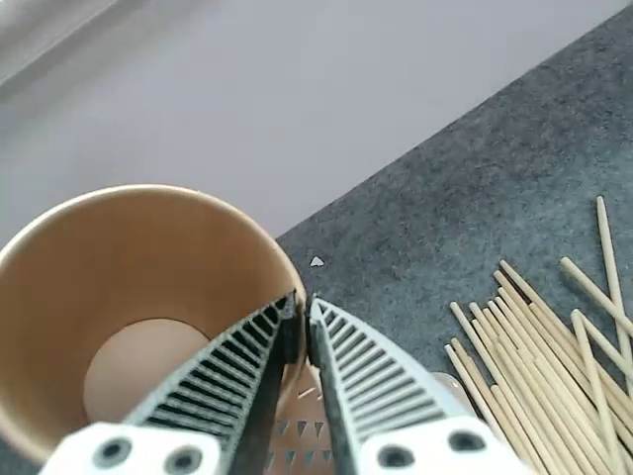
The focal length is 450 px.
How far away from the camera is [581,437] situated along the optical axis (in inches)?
10.42

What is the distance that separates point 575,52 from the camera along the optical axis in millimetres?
397

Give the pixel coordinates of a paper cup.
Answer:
(130, 297)

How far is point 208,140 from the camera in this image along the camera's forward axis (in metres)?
0.334

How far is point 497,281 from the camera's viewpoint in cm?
32.7

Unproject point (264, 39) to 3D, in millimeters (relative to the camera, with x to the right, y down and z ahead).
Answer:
(-34, -131, 297)

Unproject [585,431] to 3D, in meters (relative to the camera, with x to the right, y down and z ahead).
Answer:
(0.159, 0.116, 0.265)

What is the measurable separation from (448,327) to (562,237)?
105 millimetres

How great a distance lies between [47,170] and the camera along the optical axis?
298mm

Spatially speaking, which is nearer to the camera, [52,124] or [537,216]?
[52,124]

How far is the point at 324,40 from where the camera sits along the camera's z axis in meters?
0.316

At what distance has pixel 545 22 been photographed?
379 millimetres

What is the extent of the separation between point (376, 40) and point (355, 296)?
19.7 centimetres

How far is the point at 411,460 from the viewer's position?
0.072 meters

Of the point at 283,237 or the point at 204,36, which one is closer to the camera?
the point at 204,36

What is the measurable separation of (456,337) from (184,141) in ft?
0.793

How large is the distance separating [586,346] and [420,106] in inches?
9.11

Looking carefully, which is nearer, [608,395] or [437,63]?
[608,395]
